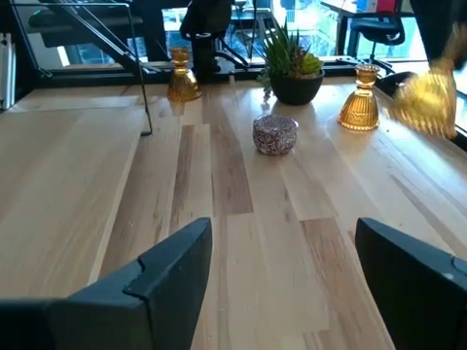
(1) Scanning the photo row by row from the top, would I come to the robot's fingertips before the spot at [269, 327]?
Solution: Yes.
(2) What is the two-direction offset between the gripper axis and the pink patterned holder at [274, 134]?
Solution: Move 0.8 cm right and 4.1 cm down.
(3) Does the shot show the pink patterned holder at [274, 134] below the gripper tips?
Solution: No.
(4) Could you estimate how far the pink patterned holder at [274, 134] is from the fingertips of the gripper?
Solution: 31.8 cm away.
